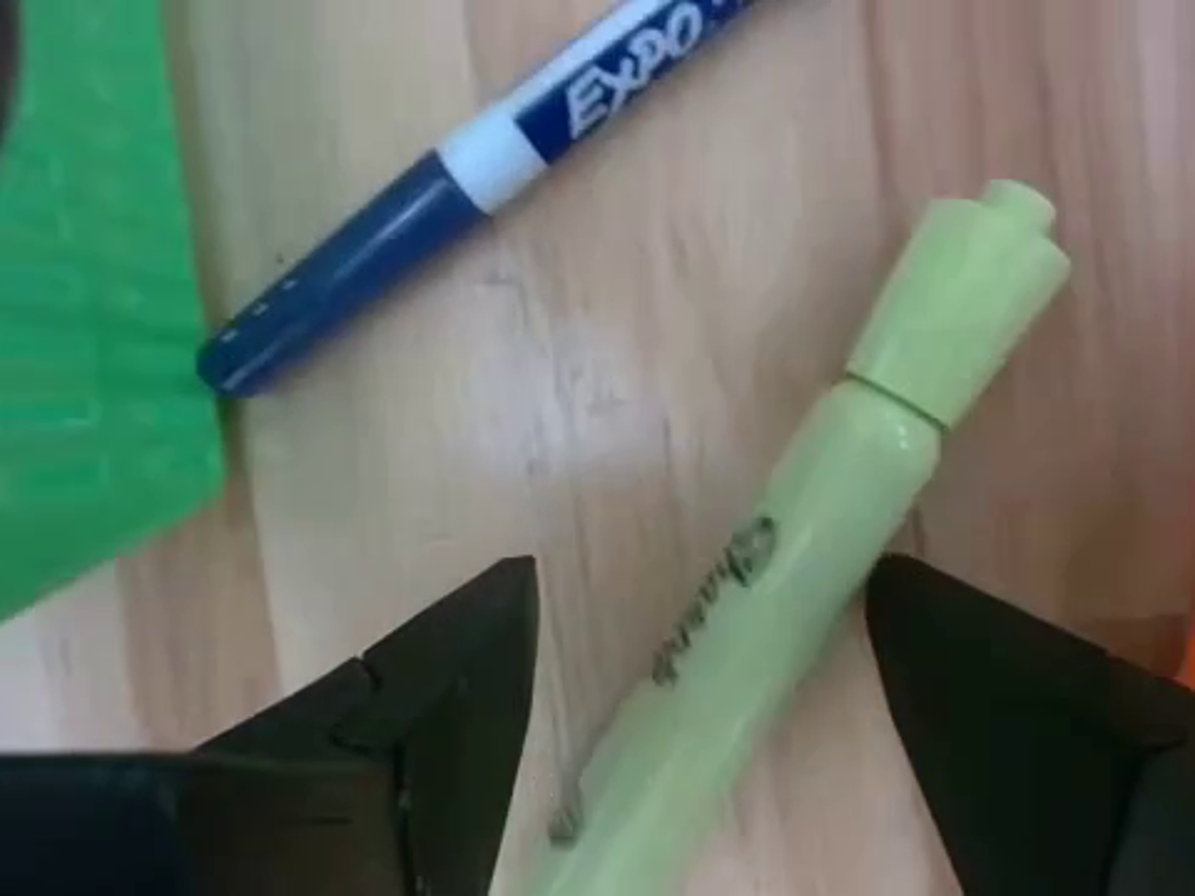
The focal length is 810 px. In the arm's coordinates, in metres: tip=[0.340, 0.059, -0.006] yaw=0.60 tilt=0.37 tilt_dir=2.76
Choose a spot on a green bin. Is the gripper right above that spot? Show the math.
Green bin: pixel (23, 372)
Going straight down, the gripper lands at: (712, 596)
Gap right in the image ≈ -0.065 m
Gap up in the image ≈ 0.029 m
Image right, in the arm's axes = (cos(yaw), sin(yaw)) = (cos(0.60), sin(0.60)) = (0.825, 0.565)
Image up, in the arm's axes = (-sin(yaw), cos(yaw)) = (-0.565, 0.825)
Move = gap right × image right + gap up × image up = -0.065 × (0.825, 0.565) + 0.029 × (-0.565, 0.825) = (-0.070, -0.013) m
Target = tip + move = (0.340, 0.059) + (-0.070, -0.013) = (0.270, 0.046) m
Distance to move = √((-0.070)² + (-0.013)²) = 0.071 m
Lined up (within 0.02 m)? 0.071 ≥ 0.02, so no
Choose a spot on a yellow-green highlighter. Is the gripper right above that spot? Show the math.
Yellow-green highlighter: pixel (797, 561)
Going straight down, the gripper lands at: (712, 596)
Gap right in the image ≈ 0.012 m
Gap up in the image ≈ 0.007 m
Image right, in the arm's axes = (cos(yaw), sin(yaw)) = (cos(0.60), sin(0.60)) = (0.825, 0.565)
Image up, in the arm's axes = (-sin(yaw), cos(yaw)) = (-0.565, 0.825)
Move = gap right × image right + gap up × image up = 0.012 × (0.825, 0.565) + 0.007 × (-0.565, 0.825) = (0.006, 0.013) m
Target = tip + move = (0.340, 0.059) + (0.006, 0.013) = (0.346, 0.072) m
Distance to move = √(0.006² + 0.013²) = 0.014 m
Lined up (within 0.02 m)? 0.014 < 0.02, so yes
